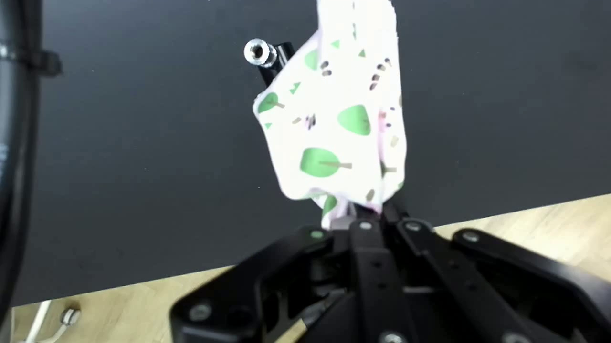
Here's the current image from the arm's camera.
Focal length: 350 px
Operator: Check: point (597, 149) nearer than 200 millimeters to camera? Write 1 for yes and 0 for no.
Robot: 0
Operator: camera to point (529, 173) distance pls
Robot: Roughly 539 millimeters.
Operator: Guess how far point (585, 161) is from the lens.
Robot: Roughly 534 millimeters.
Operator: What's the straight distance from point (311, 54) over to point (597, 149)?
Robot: Roughly 565 millimeters.
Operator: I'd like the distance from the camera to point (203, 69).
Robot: Roughly 467 millimeters.
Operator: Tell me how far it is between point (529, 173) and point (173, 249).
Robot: Roughly 574 millimeters.
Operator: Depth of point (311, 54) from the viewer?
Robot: Roughly 165 millimeters.
